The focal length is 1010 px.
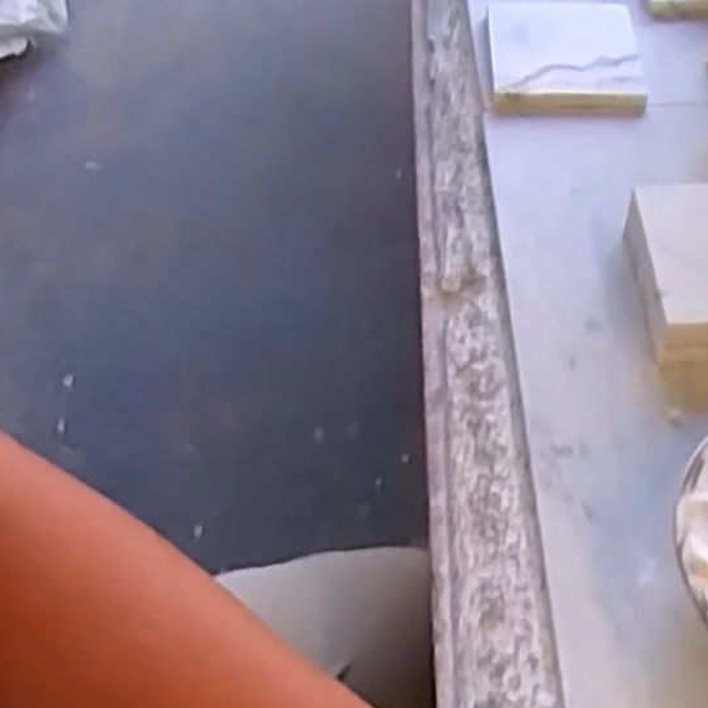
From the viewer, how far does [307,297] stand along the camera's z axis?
1736 mm

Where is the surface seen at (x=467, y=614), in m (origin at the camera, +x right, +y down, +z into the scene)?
(0.052, 0.116, 0.453)

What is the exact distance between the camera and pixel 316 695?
1.144 feet

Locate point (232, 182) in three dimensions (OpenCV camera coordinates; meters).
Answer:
(-0.214, -0.317, 1.912)

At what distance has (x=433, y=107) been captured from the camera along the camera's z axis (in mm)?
669

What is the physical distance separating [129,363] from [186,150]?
51.4 cm

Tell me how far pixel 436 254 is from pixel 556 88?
0.149 meters

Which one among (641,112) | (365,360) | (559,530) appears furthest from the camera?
(365,360)

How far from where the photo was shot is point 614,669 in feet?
1.376

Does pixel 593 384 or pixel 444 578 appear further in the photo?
pixel 593 384

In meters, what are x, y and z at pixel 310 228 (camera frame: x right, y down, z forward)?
(-0.072, -0.226, 1.843)

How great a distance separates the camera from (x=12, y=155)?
1.844 metres

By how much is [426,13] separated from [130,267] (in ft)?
3.712

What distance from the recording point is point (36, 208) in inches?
71.61

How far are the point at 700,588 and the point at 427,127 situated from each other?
37.2 centimetres

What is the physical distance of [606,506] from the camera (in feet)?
1.529

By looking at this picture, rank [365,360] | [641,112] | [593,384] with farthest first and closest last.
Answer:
[365,360], [641,112], [593,384]

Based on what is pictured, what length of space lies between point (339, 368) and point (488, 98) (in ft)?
3.133

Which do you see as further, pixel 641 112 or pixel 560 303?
pixel 641 112

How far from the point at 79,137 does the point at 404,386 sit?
2.737 feet

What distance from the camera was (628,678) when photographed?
16.37 inches

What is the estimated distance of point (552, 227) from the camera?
0.568 m

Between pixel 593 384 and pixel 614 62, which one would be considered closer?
pixel 593 384
